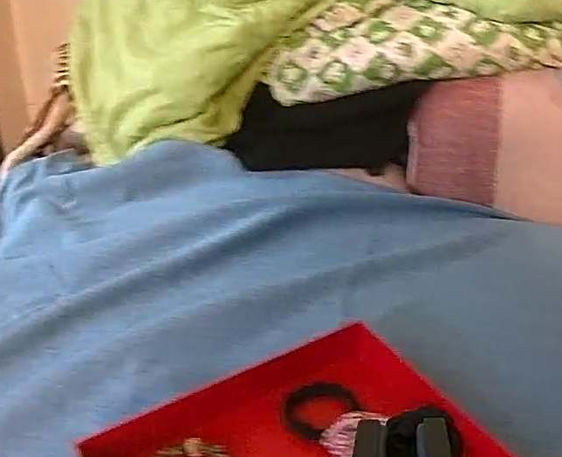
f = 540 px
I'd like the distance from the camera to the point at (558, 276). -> About 510 mm
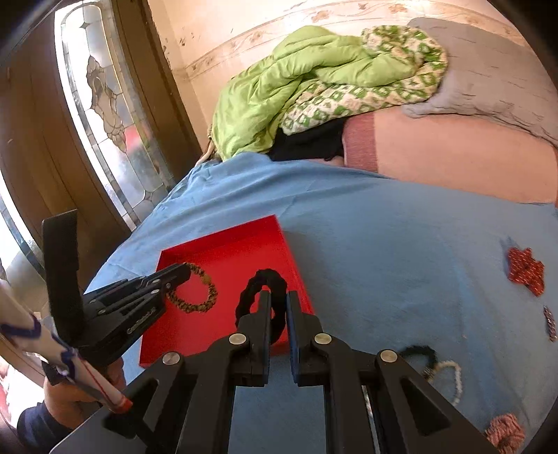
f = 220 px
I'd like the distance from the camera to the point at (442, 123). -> About 346 mm
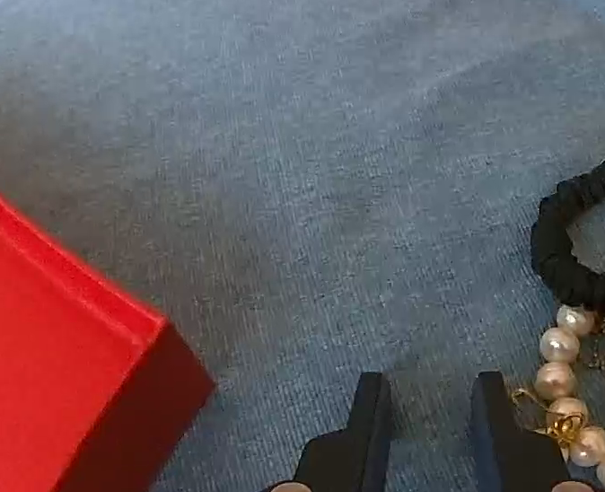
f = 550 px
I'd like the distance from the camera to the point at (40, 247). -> About 132 mm
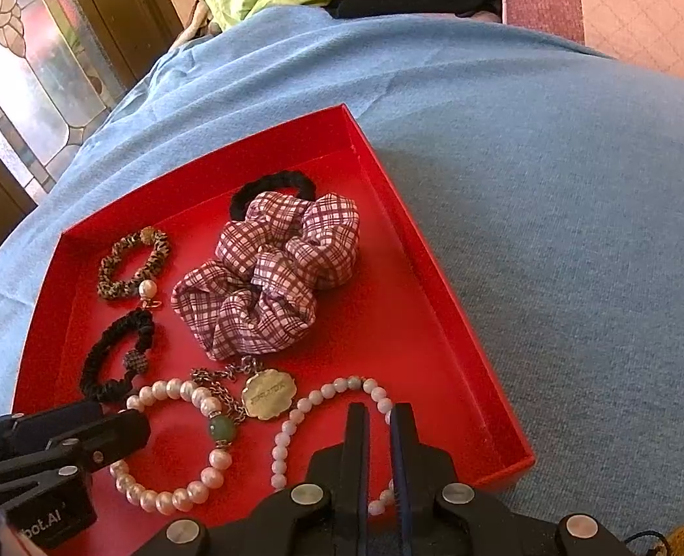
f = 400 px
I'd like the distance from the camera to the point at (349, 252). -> About 177 mm
